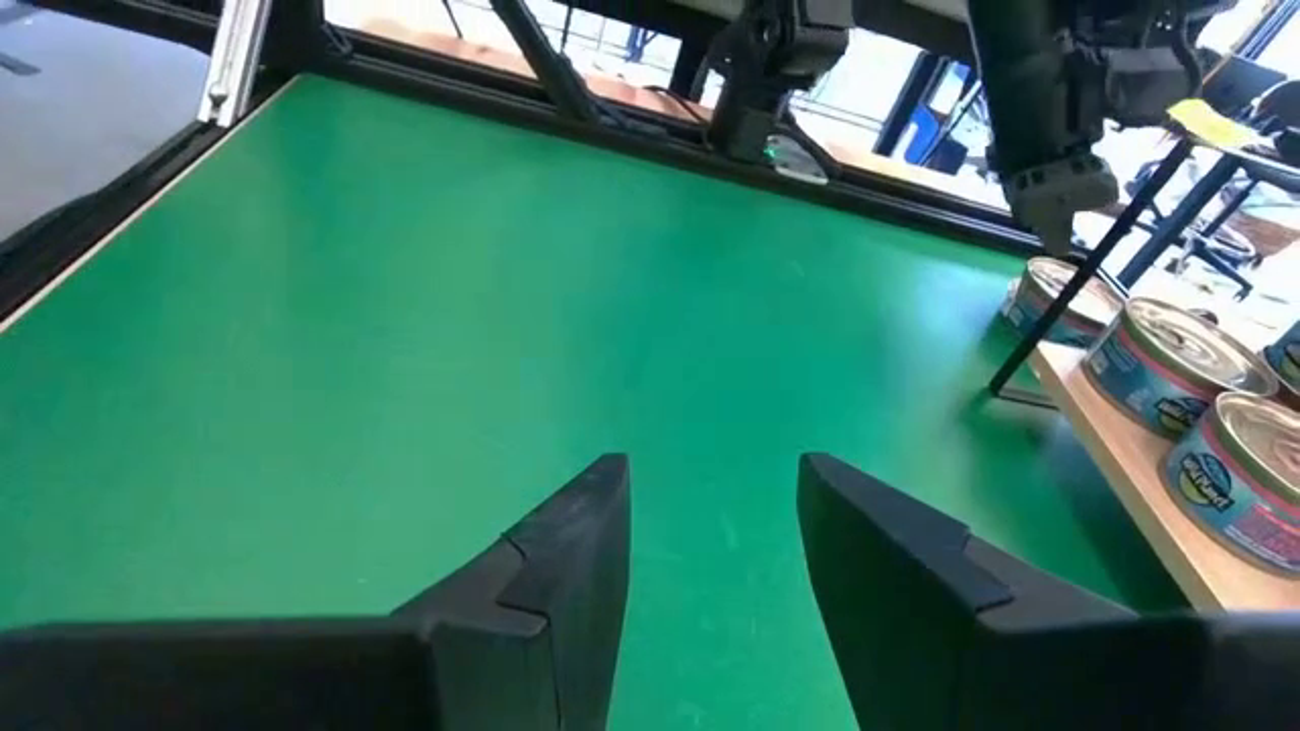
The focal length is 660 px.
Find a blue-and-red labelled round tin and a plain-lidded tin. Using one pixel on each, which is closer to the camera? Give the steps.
Blue-and-red labelled round tin: pixel (1093, 307), depth ~ 48.3 cm
Plain-lidded tin: pixel (1233, 459), depth ~ 31.0 cm
Compare the depths: 31.0 < 48.3
Answer: plain-lidded tin
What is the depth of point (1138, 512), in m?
0.326
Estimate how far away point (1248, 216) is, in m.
3.256
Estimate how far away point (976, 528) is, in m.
0.342
